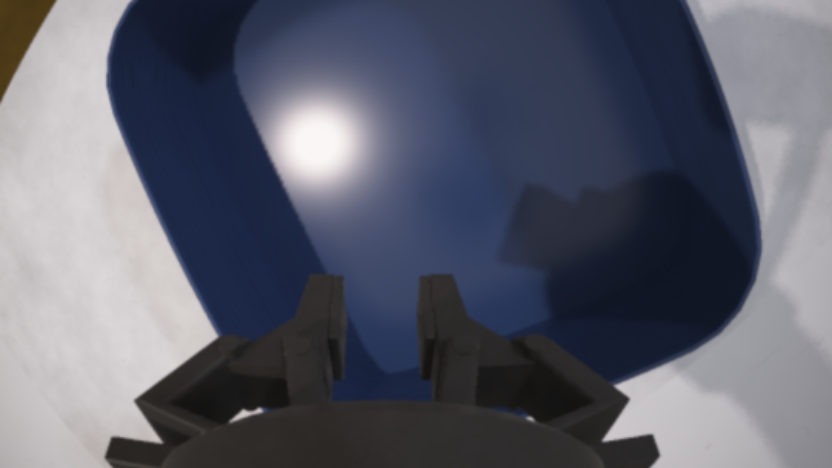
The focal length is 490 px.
Q: how far is the bin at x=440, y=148 in front of gripper along the direction its pointing
Measure in millimetres. Just the number.
A: 122
Q: Does aligning the hand with the point at x=322, y=83 involve moving right?
A: No
Q: Do you know how far the fingertips are from the point at x=91, y=94 (millimetres)? Just the number.
A: 259
Q: Please report the left/right offset of the bin from the gripper. Measure in millimetres. Just the number. Positive means right.
A: +28
Q: Determine if the end effector, advanced 320 millimeters along its pointing direction, would still be short of the point at x=322, y=83.
A: No
